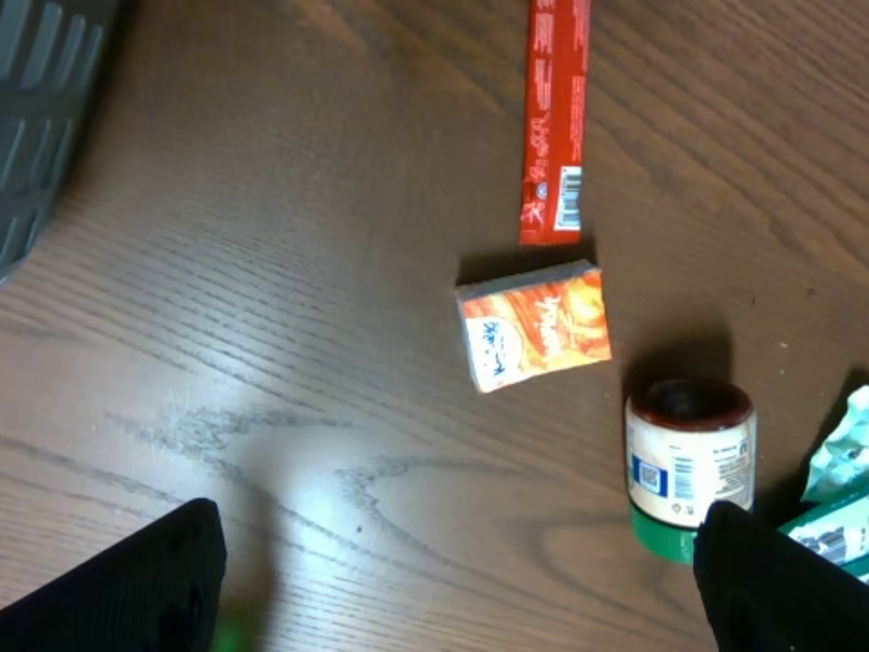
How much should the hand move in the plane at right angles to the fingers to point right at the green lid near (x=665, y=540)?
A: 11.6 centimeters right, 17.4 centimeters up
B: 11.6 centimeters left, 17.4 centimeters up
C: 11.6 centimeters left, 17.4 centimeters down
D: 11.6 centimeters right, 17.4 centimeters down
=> D
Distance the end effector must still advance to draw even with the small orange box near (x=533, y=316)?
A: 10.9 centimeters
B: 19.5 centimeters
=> B
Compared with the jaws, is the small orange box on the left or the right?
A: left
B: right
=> B
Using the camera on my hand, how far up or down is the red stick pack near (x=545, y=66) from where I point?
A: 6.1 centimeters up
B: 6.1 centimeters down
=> A
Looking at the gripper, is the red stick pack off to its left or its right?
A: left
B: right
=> B
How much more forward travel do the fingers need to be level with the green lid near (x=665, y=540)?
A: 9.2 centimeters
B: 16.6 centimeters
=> B
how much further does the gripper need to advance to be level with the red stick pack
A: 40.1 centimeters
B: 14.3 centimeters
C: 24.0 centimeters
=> C
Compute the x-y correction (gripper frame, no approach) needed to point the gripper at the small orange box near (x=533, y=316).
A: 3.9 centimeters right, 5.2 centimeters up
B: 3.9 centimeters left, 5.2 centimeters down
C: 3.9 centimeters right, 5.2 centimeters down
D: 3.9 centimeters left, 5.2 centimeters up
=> C
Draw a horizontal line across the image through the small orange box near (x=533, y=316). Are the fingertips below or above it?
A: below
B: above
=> A
